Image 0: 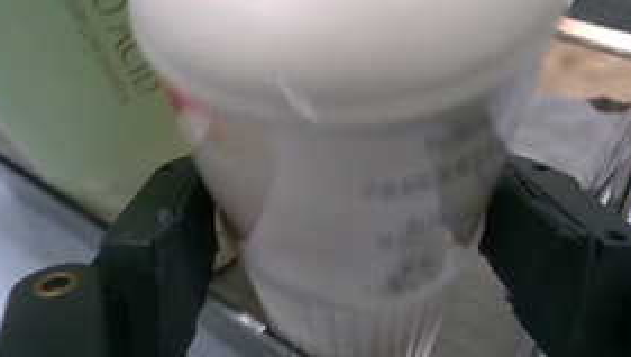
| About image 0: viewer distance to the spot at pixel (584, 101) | 8 inches |
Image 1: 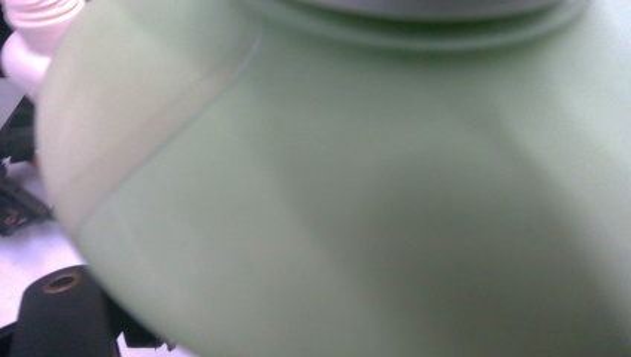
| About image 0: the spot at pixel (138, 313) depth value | 3 inches |
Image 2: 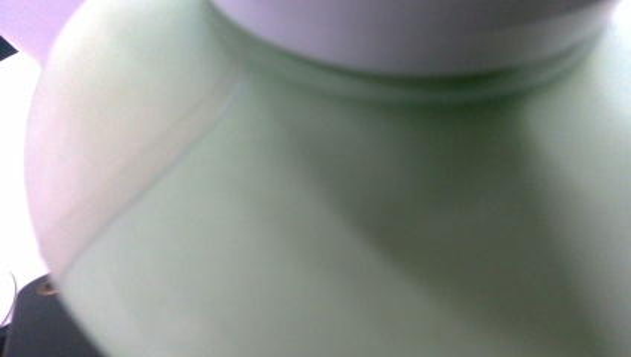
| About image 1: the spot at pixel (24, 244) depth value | 12 inches |
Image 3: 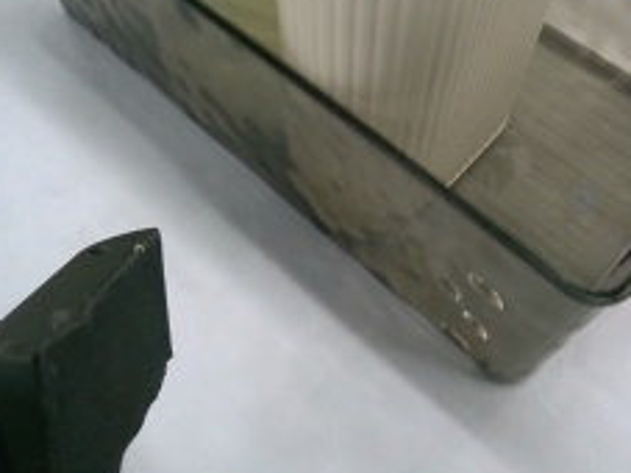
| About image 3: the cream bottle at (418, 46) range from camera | 5 inches |
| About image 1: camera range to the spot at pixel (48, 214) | 11 inches |
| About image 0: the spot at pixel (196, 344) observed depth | 8 inches |
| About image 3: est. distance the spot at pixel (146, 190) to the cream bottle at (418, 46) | 5 inches |
